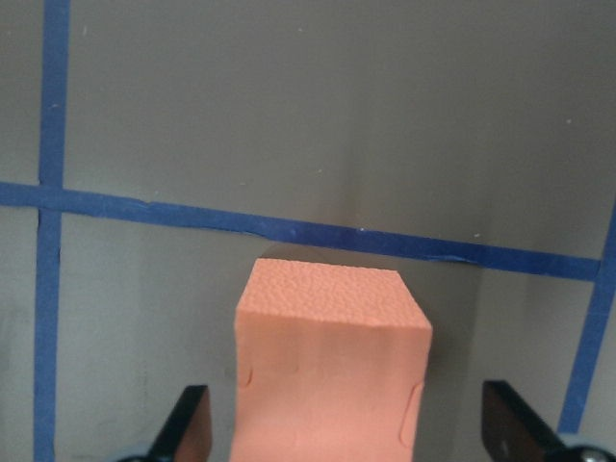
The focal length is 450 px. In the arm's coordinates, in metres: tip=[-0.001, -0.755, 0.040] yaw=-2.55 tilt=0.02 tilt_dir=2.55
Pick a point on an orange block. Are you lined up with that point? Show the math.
Orange block: pixel (331, 355)
Where the gripper would land: (343, 393)
Offset right in the image ≈ -0.004 m
Offset up in the image ≈ 0.024 m
Image right, in the arm's axes = (cos(yaw), sin(yaw)) = (cos(-2.55), sin(-2.55)) = (-0.830, -0.558)
Image up, in the arm's axes = (-sin(yaw), cos(yaw)) = (0.558, -0.830)
Move = offset right · image right + offset up · image up = -0.004 · (-0.830, -0.558) + 0.024 · (0.558, -0.830) = (0.017, -0.018) m
Goal = tip + move = (-0.001, -0.755) + (0.017, -0.018) = (0.016, -0.773) m
Distance to move = √(0.017² + (-0.018)²) = 0.025 m
Lined up (within 0.02 m)? 0.025 ≥ 0.02, so no
